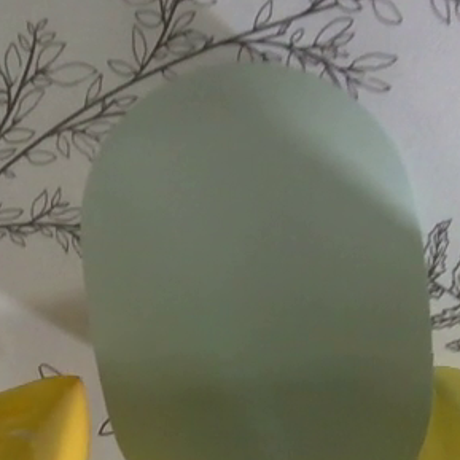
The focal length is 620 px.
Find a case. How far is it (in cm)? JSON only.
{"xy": [257, 303], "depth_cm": 7.5}
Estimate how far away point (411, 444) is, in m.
0.075
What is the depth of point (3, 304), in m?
0.100
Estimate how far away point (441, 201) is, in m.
0.094
